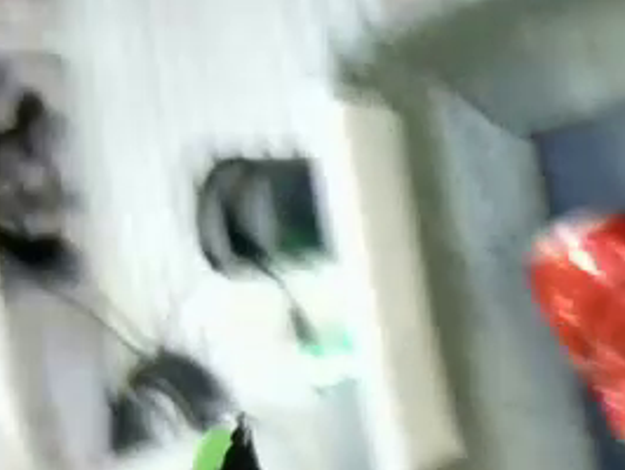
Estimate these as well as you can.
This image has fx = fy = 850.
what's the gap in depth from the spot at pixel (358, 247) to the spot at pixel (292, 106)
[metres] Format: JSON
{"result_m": 0.334}
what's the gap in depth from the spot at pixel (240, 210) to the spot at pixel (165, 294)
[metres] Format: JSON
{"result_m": 0.180}
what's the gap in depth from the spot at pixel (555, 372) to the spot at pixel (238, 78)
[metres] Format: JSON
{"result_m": 0.322}
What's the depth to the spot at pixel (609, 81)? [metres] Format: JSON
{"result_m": 0.307}
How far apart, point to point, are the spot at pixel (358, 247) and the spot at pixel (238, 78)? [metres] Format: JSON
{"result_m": 0.397}
